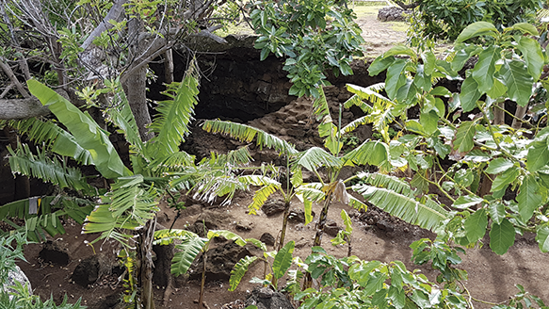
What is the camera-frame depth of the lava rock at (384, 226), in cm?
745.3
